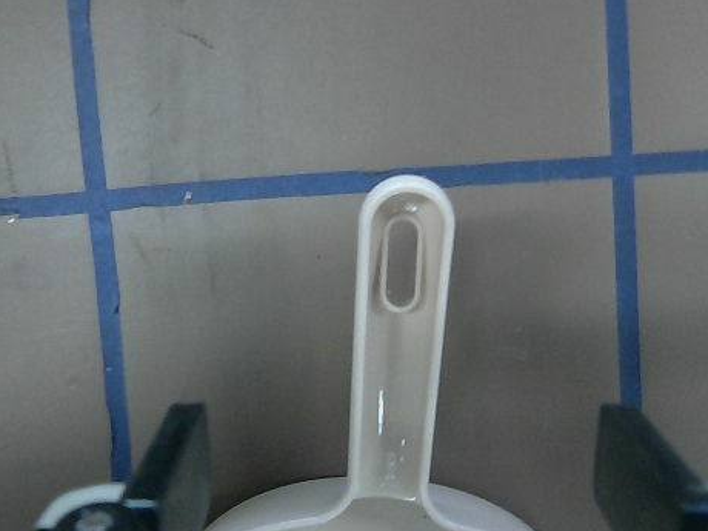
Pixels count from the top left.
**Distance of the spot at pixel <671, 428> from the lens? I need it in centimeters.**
32.4 centimetres

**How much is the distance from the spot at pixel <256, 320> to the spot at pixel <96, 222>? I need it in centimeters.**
8.6 centimetres

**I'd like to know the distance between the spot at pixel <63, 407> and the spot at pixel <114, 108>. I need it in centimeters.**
13.8 centimetres

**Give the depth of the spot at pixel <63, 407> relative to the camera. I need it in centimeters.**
32.6 centimetres

